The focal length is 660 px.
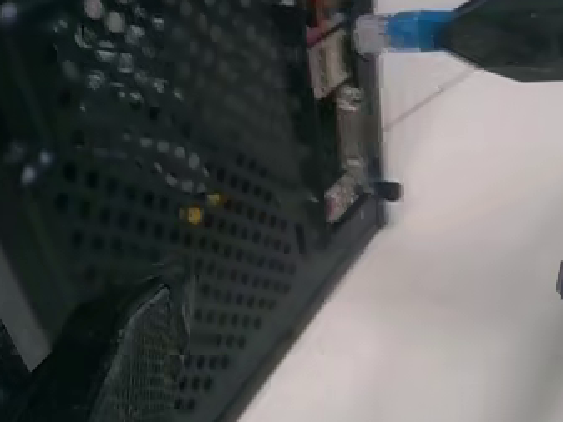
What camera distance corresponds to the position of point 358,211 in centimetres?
30.1

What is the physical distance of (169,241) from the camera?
19.2 centimetres

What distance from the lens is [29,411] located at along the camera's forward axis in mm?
67

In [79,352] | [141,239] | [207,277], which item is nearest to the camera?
[79,352]

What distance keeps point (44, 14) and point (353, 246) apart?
0.19 metres

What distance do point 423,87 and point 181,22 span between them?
0.948 feet

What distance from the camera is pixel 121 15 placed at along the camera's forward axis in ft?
0.53

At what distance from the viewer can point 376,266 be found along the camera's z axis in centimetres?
30.5

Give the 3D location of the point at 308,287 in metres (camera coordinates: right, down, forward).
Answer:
(0.011, 0.032, 0.271)

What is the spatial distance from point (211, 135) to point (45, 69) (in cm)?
6.2

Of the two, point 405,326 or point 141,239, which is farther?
point 405,326

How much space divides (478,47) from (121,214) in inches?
4.33

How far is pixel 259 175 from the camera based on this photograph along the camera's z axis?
0.23 metres

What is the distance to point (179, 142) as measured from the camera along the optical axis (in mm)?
188

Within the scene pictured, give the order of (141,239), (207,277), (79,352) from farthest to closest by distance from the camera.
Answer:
(207,277) > (141,239) > (79,352)

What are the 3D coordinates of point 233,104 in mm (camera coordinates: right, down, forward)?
(-15, -33, 206)

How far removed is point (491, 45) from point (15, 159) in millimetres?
127

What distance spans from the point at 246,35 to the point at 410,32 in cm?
5.2

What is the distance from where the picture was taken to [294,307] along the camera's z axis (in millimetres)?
264

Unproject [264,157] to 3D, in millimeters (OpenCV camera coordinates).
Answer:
(-5, -18, 227)

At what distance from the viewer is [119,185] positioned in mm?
170

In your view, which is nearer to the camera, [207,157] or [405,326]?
[207,157]

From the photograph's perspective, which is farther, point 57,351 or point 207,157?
point 207,157
